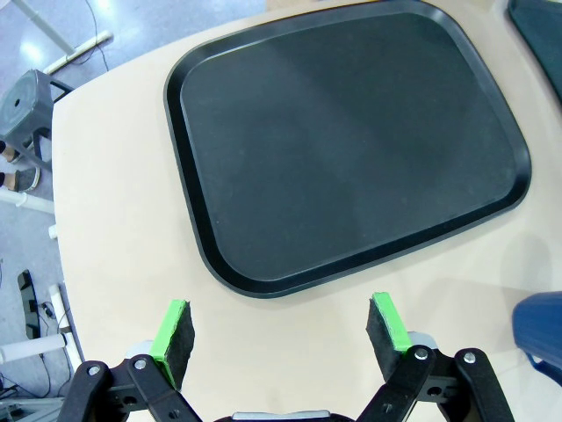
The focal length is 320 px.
(1) Is the distance from the camera to the point at (473, 336) greater than the distance to the point at (25, 258)?
Solution: no
(2) Is the distance from the camera to the point at (353, 355) greater than the distance to the point at (313, 36)?
Solution: no
(3) Range to the point at (301, 200)?
Solution: 27.4cm
(4) Could you estimate how far the point at (295, 146) is from the camera?
Solution: 28.2cm
(5) How far back from the lens is the point at (348, 328)?
Solution: 25.8cm
(6) Next, the distance between the point at (348, 328) and the point at (25, 258).
Solution: 164.1cm
